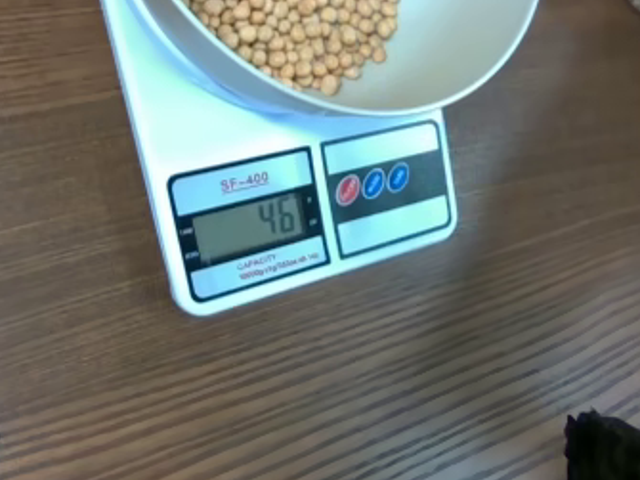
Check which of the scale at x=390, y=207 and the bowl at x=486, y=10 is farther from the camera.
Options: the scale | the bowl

the scale

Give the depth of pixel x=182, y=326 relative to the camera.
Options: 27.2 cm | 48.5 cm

27.2 cm

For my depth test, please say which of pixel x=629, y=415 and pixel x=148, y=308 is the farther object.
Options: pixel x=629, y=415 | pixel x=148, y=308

pixel x=629, y=415

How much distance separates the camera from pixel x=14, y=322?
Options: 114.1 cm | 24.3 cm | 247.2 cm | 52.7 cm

24.3 cm

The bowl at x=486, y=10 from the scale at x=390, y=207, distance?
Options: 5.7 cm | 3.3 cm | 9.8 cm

9.8 cm

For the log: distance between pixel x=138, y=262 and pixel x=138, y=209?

2.3 cm

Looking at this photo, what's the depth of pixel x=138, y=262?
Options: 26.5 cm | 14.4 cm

26.5 cm

